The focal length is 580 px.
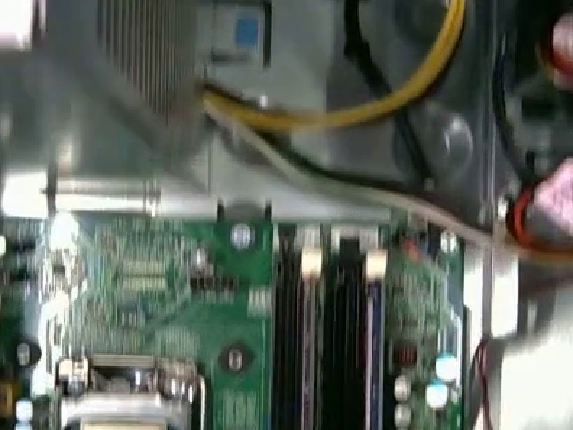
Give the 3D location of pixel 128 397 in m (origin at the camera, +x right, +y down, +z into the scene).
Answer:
(-0.055, 0.063, 0.194)

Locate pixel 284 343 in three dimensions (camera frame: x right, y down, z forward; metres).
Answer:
(-0.001, 0.045, 0.197)

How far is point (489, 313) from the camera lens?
0.209 m

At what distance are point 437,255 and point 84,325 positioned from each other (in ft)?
0.420

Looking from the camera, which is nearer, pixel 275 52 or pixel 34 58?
pixel 34 58

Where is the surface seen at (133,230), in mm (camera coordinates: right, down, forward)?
(-54, 6, 204)

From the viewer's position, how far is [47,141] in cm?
12.2

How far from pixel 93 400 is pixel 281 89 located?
0.433 feet

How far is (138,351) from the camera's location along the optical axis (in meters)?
0.200

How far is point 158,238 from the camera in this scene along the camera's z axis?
204 millimetres

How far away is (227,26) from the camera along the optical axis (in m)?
0.221

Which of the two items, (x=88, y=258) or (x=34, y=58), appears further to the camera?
(x=88, y=258)

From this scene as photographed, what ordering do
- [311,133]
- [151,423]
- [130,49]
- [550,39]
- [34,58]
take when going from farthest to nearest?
[311,133] → [151,423] → [550,39] → [130,49] → [34,58]

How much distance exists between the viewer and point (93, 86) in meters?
0.083

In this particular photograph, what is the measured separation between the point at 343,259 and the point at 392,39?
0.293ft

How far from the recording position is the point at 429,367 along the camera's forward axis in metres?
0.196

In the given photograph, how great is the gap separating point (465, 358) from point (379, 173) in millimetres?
76

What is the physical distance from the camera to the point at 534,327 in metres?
0.217

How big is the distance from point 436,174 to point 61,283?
14.3cm

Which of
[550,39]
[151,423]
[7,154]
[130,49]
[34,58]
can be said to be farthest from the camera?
[151,423]

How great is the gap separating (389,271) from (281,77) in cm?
8.3

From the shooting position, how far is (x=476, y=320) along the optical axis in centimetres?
21.1

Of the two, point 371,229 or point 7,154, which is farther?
point 371,229
